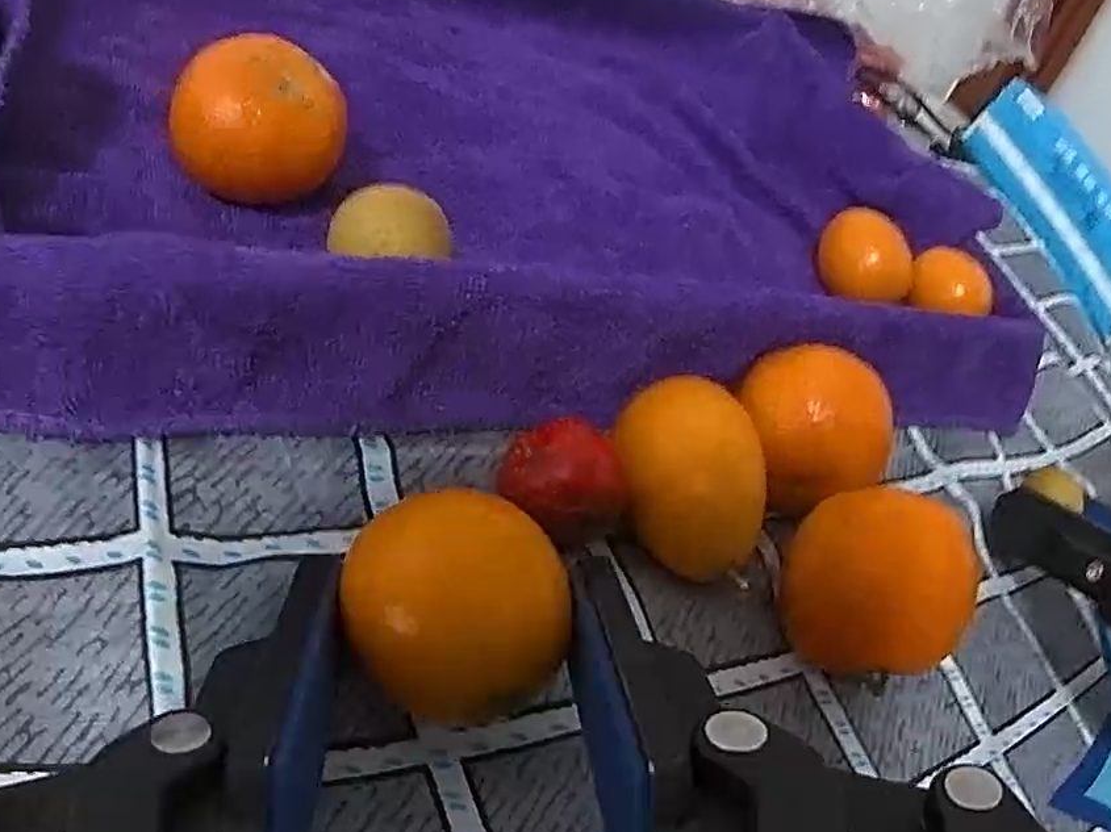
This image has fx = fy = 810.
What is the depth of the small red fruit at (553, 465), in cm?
15.0
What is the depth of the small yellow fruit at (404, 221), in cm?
16.6
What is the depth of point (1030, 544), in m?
0.174
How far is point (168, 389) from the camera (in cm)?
13.0
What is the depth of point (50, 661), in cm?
10.4
